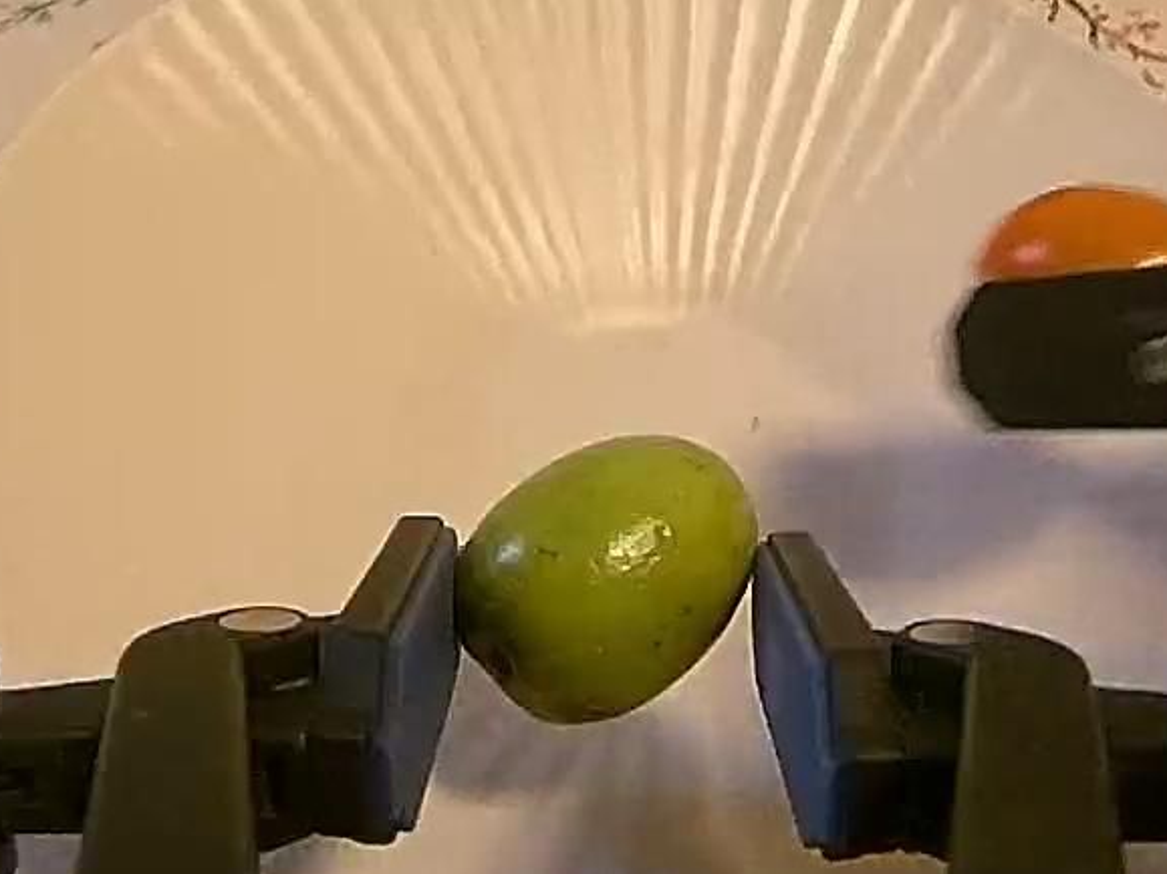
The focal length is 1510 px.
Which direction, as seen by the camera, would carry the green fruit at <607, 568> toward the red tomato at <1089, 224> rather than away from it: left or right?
Right
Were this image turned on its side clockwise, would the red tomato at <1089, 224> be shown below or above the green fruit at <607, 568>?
Below
